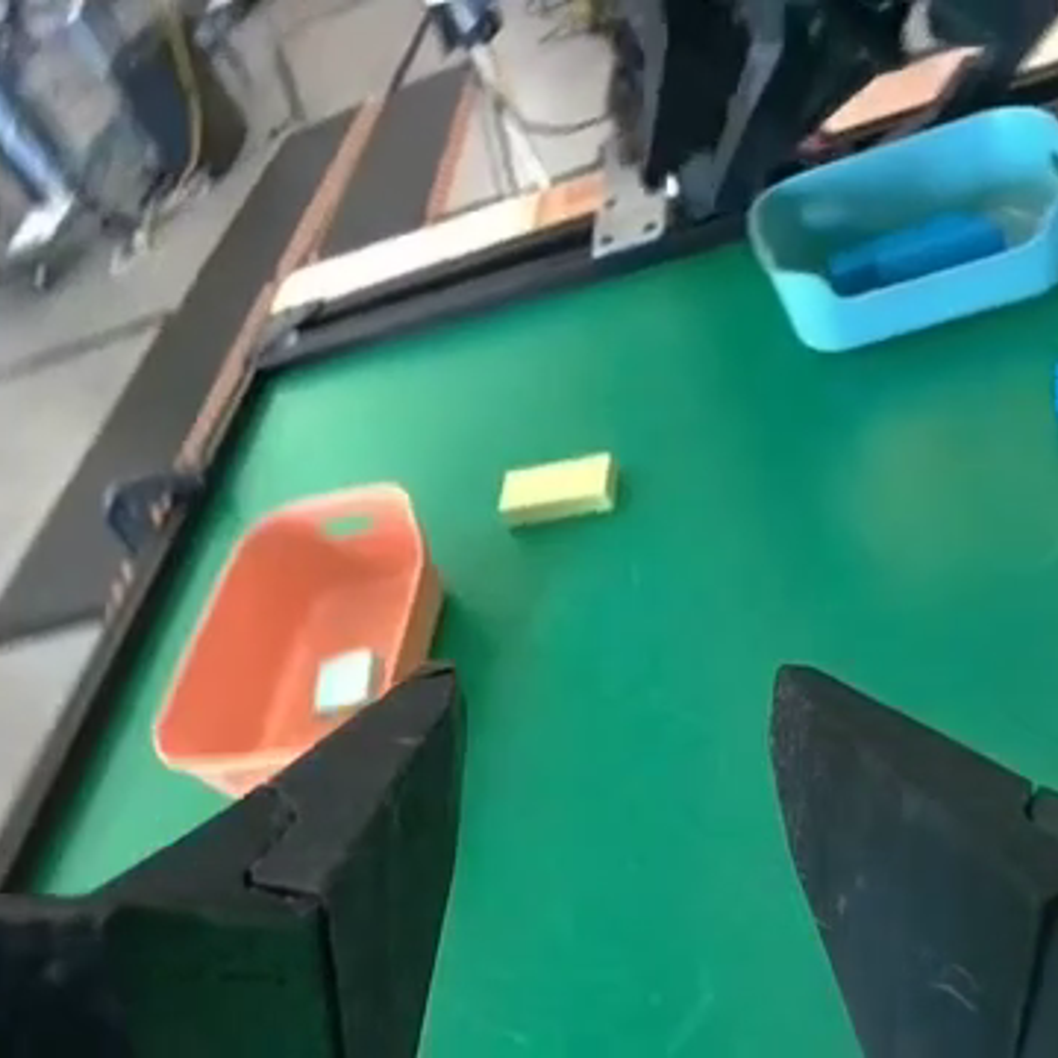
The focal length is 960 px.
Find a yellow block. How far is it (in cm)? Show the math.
Pixel: (556, 489)
Edges: (501, 499), (614, 481)
Size in the image = √((614 − 501)² + (499 − 481)²) = 114 px
True size ≈ 6.3 cm
Depth = focal length × true size / size in the image = 960 × 6.3 / 114 = 53.1 cm
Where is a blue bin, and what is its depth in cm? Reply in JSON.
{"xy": [1000, 166], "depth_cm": 52.1}
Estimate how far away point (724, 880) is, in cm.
33.5
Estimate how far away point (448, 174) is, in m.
3.34
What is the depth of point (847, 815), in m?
0.09
